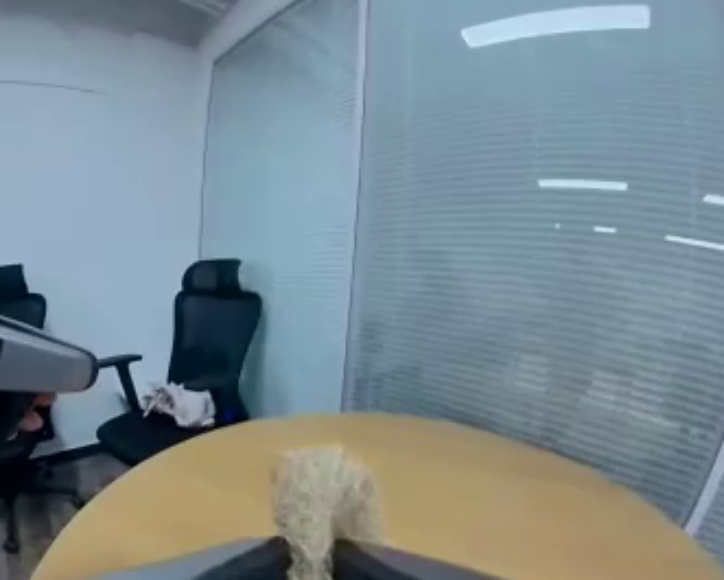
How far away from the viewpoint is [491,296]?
86.3 centimetres

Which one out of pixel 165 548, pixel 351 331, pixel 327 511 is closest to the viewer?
pixel 327 511

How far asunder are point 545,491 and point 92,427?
2121 millimetres

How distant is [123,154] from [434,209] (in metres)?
1.623

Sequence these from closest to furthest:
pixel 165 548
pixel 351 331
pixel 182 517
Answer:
pixel 165 548 < pixel 182 517 < pixel 351 331

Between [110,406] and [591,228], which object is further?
[110,406]

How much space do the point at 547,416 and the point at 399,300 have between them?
20.81 inches

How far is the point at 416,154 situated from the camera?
40.06 inches

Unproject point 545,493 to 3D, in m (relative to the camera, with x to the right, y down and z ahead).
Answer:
(0.352, 0.349, 0.500)

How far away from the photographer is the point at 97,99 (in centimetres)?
139.6

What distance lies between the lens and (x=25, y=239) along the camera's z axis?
1.165 m

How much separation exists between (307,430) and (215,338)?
90.2cm

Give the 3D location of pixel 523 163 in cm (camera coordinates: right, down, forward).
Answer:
(40.9, -33.2, 82.8)

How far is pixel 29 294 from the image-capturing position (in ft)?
3.690

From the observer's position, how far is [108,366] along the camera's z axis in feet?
3.681

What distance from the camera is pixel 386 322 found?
1057 millimetres

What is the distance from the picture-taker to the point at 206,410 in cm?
122.3

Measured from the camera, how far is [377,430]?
72.8 cm

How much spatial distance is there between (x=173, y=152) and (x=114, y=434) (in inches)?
60.26

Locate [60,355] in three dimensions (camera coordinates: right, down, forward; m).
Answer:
(-0.156, 0.025, 0.129)

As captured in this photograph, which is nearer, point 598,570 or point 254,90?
point 598,570

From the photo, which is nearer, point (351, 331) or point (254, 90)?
point (351, 331)

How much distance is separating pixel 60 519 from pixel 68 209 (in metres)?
1.519
